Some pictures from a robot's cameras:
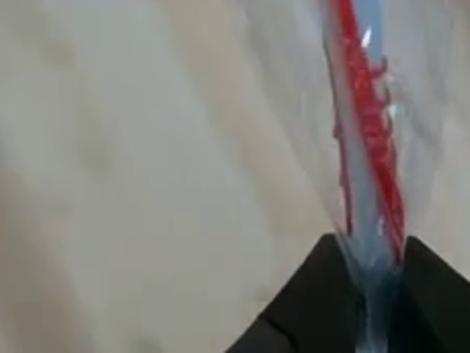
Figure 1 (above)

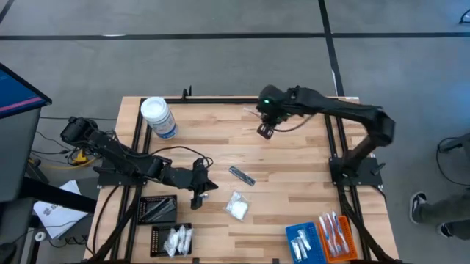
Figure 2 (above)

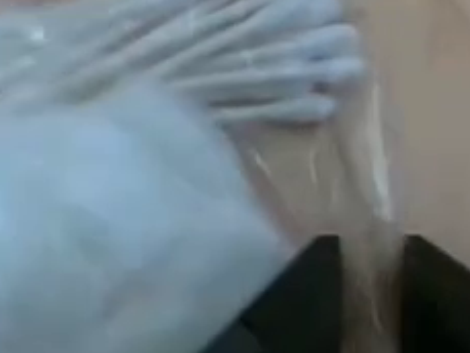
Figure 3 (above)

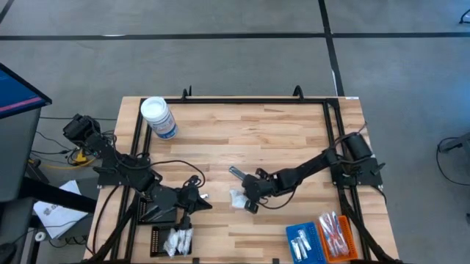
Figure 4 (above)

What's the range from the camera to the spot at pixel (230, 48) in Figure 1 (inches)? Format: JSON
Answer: {"estimate_in": 12.2}
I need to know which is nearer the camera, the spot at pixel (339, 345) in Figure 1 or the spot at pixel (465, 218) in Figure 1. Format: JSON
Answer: {"estimate": "spot at pixel (339, 345) in Figure 1"}
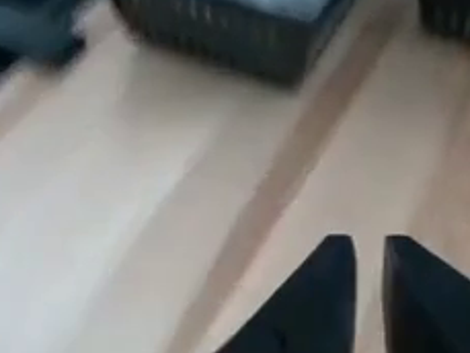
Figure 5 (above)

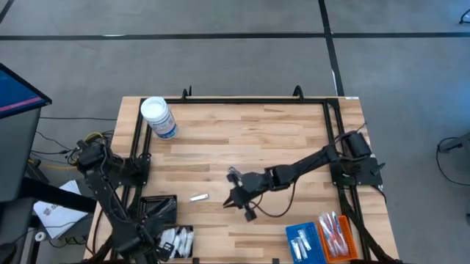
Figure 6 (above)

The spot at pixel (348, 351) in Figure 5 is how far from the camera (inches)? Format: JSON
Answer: {"estimate_in": 2.8}
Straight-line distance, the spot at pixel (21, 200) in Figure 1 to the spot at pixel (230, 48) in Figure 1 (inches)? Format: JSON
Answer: {"estimate_in": 4.6}
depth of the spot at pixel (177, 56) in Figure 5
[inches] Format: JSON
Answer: {"estimate_in": 12.3}
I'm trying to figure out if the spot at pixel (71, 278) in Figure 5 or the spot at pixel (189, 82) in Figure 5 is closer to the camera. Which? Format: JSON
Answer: {"estimate": "spot at pixel (71, 278) in Figure 5"}
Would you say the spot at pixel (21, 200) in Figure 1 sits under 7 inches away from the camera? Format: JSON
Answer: {"estimate": false}
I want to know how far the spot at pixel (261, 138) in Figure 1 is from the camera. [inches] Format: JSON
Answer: {"estimate_in": 12.0}
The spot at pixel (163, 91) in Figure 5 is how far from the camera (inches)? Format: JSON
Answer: {"estimate_in": 11.7}
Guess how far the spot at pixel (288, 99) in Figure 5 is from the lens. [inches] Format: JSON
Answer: {"estimate_in": 11.4}
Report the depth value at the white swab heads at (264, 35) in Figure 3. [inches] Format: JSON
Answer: {"estimate_in": 4.4}
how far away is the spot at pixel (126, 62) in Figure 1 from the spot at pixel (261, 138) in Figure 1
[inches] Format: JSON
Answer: {"estimate_in": 2.9}
